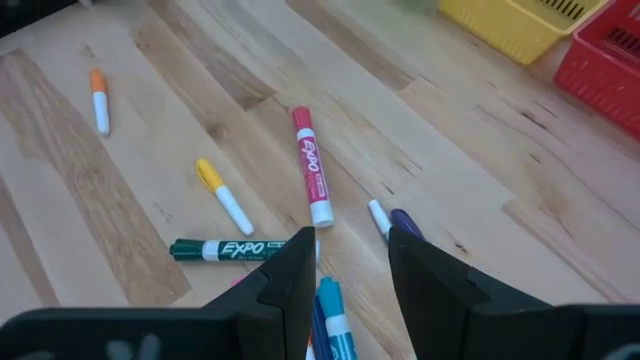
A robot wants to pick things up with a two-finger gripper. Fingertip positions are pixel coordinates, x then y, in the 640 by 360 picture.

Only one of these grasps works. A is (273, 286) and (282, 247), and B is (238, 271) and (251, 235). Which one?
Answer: B

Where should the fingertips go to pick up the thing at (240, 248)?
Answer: [[221, 276], [227, 232]]

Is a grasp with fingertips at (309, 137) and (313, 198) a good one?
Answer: No

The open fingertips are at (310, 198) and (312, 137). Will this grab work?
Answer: No

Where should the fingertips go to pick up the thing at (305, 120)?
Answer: [[290, 168], [331, 160]]

